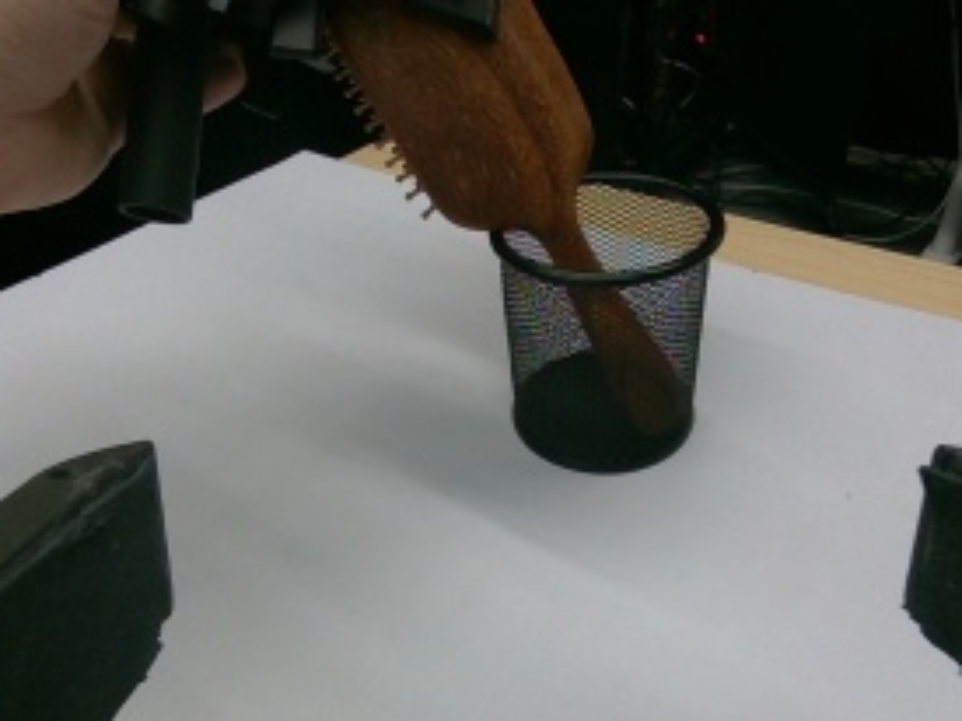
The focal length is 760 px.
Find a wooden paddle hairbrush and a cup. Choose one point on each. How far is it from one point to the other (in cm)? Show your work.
Wooden paddle hairbrush: at (470, 96), depth ≈ 26.9 cm
Cup: at (599, 323), depth ≈ 27.9 cm
Offset in the image plane ≈ 9.3 cm
Depth offset = 27.9 − 26.9 = 1.0 cm
Distance = √(offset in the image plane² + depth offset²) = √(9.3² + 1.0²) = 9.4 cm
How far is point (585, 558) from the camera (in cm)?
29.4
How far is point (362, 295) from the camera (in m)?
0.462
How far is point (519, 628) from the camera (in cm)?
27.3
